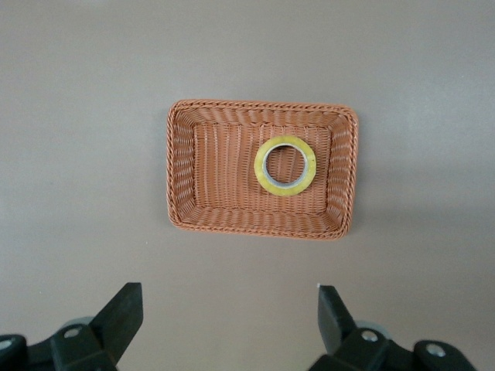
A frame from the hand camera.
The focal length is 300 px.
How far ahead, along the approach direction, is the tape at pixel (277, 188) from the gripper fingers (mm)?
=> Approximately 401 mm
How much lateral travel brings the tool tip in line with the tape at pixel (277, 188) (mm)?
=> 61 mm to the right
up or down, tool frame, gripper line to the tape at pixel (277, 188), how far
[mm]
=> 27 mm up
